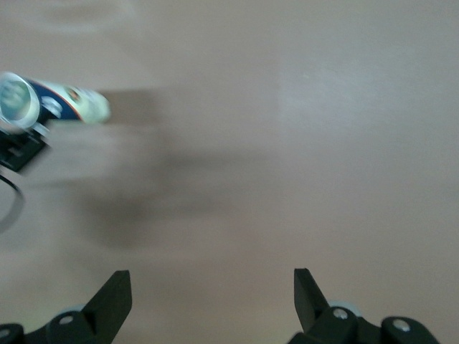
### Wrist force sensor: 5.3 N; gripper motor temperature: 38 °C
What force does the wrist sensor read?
5.3 N

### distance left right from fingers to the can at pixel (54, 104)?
The TCP must translate sideways to align with the can at pixel (54, 104), by 11in to the left.

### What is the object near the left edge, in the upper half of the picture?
A can lying on its side

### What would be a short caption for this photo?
Robot gripper over a bare, shiny surface

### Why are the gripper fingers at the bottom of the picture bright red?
They aren't red; they're black.

